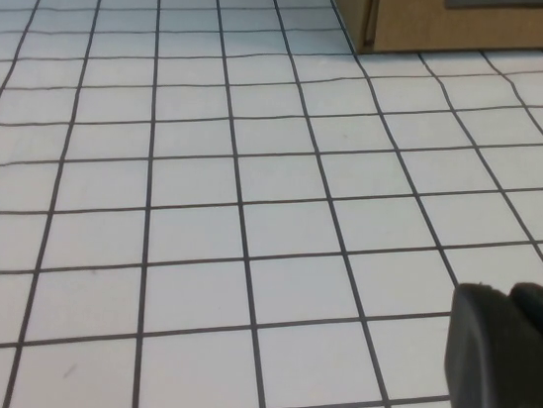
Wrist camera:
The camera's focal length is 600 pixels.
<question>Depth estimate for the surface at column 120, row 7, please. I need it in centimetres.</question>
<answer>It's about 50.2 cm away.</answer>
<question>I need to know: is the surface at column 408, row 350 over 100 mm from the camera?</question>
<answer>yes</answer>
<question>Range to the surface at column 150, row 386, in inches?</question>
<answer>9.4 in, roughly.</answer>
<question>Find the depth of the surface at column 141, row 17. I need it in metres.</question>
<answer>Approximately 0.489 m.</answer>
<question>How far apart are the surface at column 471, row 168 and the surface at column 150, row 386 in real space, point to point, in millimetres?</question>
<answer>I get 222 mm.</answer>
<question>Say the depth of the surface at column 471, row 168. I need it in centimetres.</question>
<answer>Its depth is about 35.5 cm.</answer>
